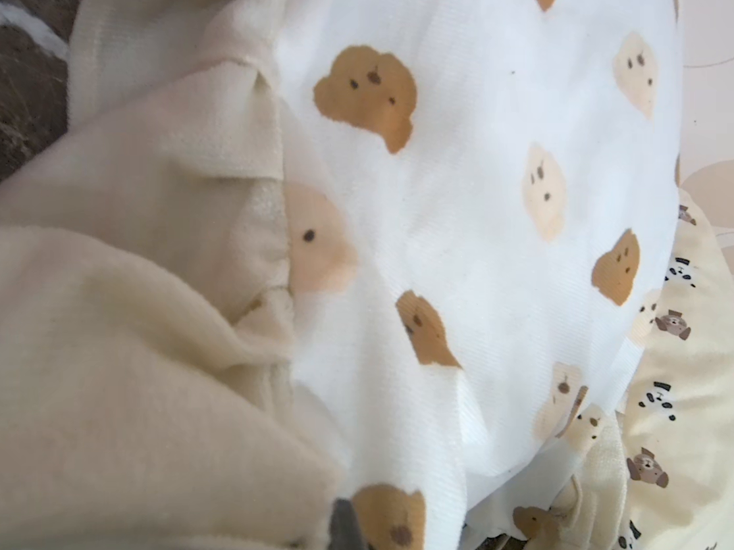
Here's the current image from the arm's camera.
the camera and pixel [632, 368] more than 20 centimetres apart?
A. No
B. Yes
B.
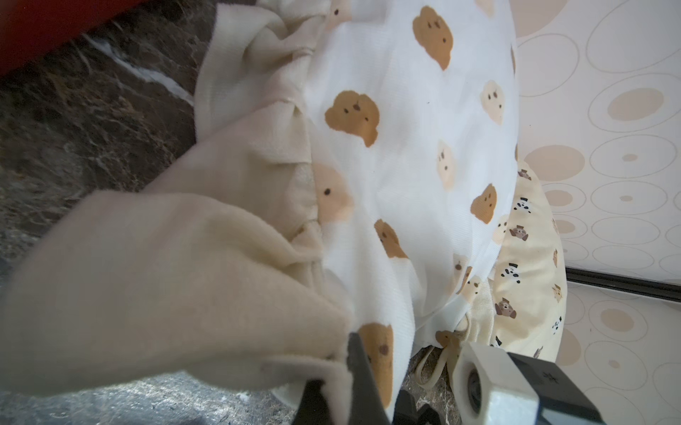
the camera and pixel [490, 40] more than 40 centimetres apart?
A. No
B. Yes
A.
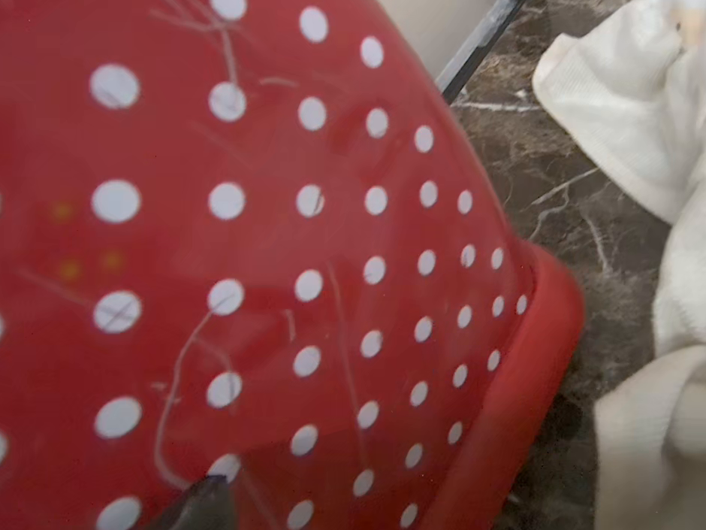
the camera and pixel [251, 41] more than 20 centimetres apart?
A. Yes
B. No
B.
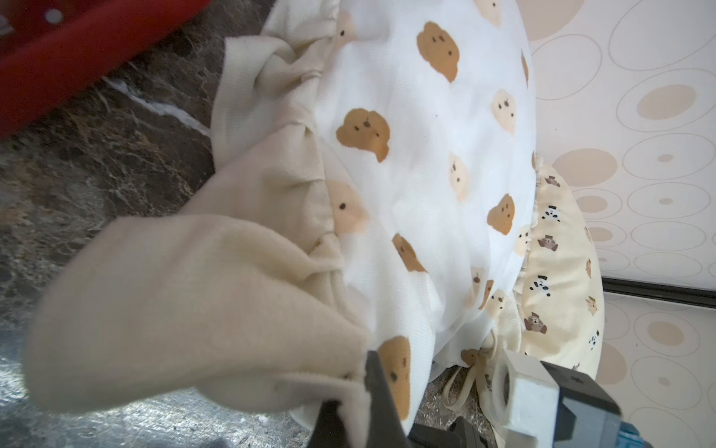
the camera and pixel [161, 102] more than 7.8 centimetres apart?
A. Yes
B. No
A.
